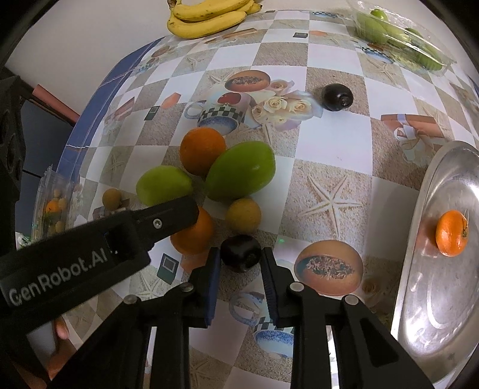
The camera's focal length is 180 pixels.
Suppose the dark round fruit at 336,96 and a cup placed at the exact middle of the image trade positions. Which way does the cup travel, right or left?
=> right
Sweeping upward from the bottom border of the picture, would the dark round fruit at 336,96 be reached before the small yellow fruit at 243,214?
=> no
If the small yellow fruit at 243,214 and the dark round fruit at 336,96 were both pushed leftward across the camera's view, which of the small yellow fruit at 243,214 or the dark round fruit at 336,96 would be in the lead?
=> the small yellow fruit
